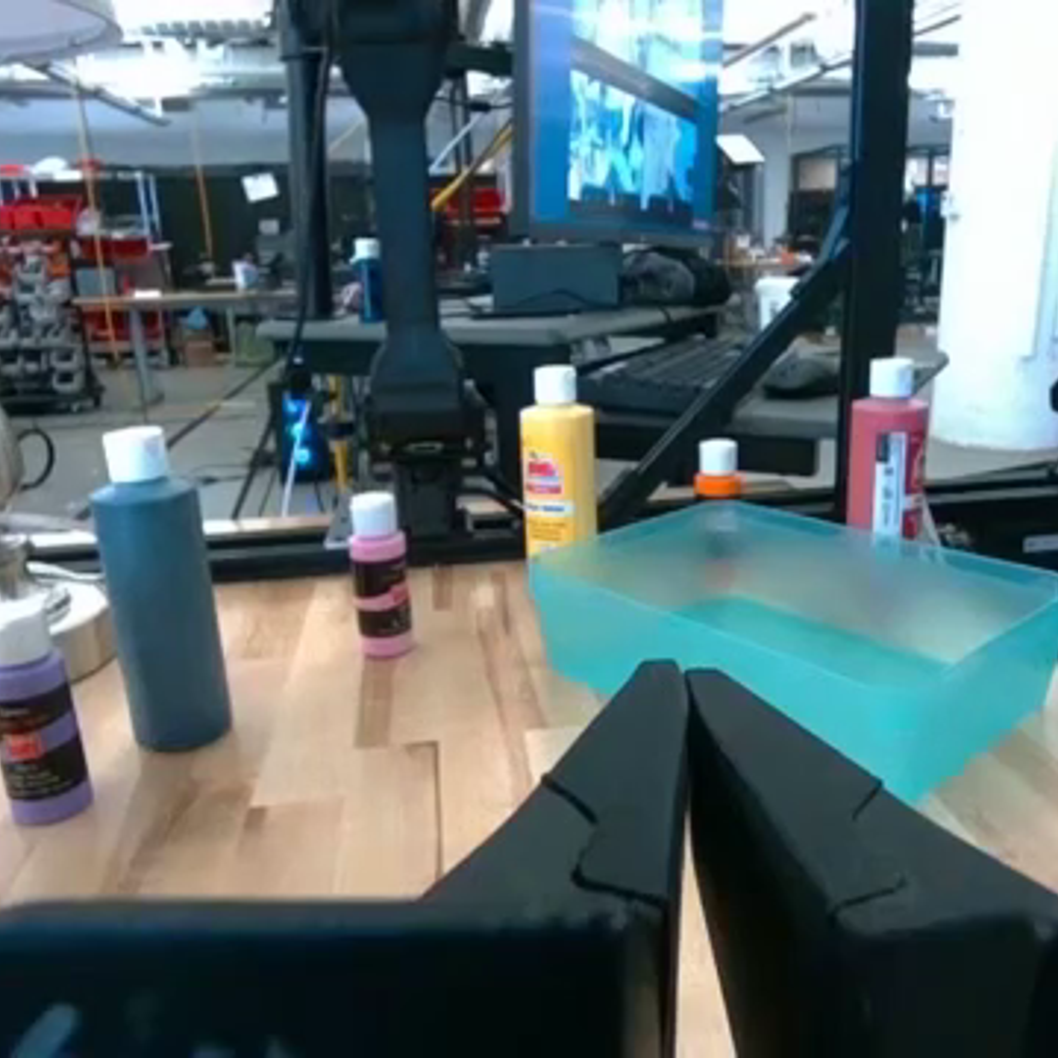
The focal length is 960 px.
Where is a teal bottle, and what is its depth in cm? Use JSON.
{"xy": [148, 509], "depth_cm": 45.7}
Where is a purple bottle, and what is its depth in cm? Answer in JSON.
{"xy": [22, 686], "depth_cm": 42.3}
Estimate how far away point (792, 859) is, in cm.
6.6
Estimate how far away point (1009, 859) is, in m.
0.380
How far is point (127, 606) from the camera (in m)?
0.471
